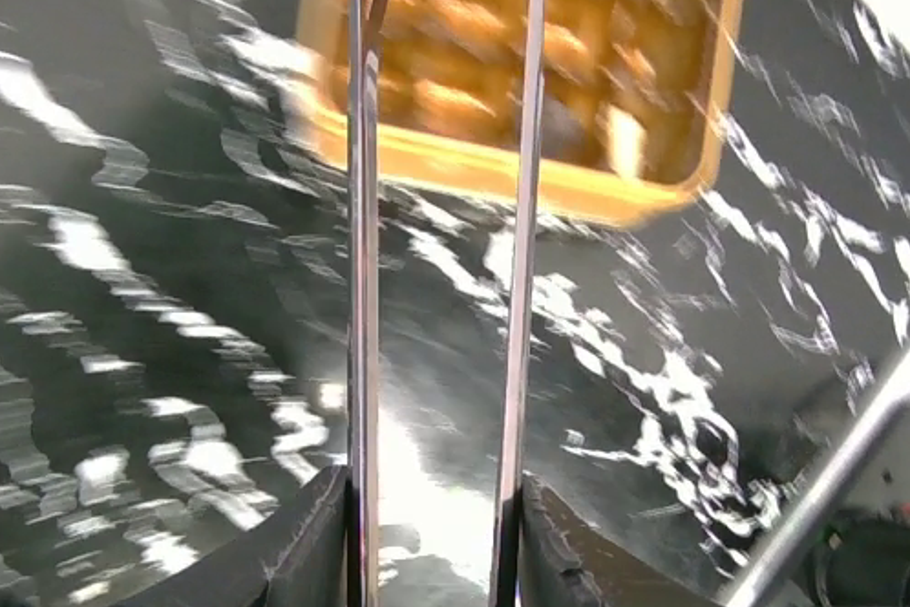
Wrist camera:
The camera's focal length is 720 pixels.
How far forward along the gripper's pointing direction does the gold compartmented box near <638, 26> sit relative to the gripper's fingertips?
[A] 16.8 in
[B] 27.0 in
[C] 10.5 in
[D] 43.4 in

C

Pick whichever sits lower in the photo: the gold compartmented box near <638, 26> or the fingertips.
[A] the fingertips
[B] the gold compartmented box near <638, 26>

A

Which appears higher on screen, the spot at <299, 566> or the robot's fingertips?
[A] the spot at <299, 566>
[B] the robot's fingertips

B

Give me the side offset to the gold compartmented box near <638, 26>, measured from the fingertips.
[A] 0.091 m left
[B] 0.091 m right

B

